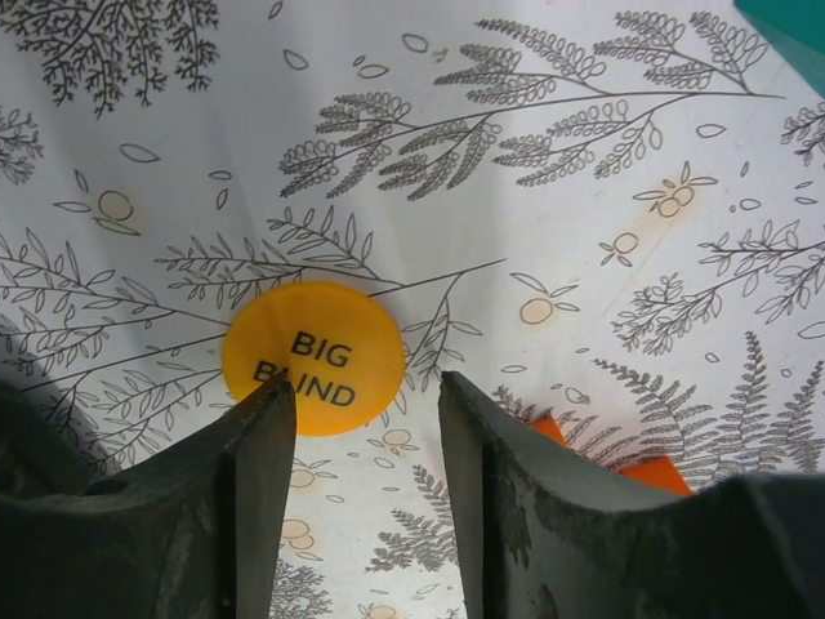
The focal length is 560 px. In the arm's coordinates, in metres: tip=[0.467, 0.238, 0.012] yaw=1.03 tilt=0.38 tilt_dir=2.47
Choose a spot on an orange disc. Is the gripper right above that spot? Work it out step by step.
Orange disc: at (313, 329)
Spot straight below the gripper: (366, 378)
Offset right in the picture: about -0.014 m
Offset up in the picture: about 0.015 m
Picture right, in the arm's axes = (cos(yaw), sin(yaw)) = (cos(1.03), sin(1.03)) = (0.515, 0.857)
Picture up, in the arm's axes = (-sin(yaw), cos(yaw)) = (-0.857, 0.515)
Move = offset right * picture right + offset up * picture up = -0.014 * (0.515, 0.857) + 0.015 * (-0.857, 0.515) = (-0.020, -0.004) m
Goal = tip + move = (0.467, 0.238) + (-0.020, -0.004) = (0.447, 0.234) m
Distance to move = sqrt((-0.020)^2 + (-0.004)^2) = 0.02040 m
Lined up (within 0.02 m)? 0.02040 >= 0.02, so no
